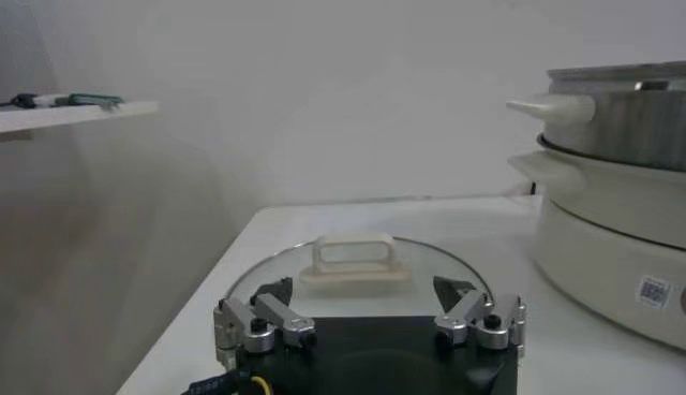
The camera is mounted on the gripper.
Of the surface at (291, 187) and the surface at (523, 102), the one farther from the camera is the surface at (291, 187).
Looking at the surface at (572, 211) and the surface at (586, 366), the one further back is the surface at (572, 211).
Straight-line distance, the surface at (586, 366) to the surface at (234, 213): 598mm.
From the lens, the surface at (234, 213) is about 695mm away.
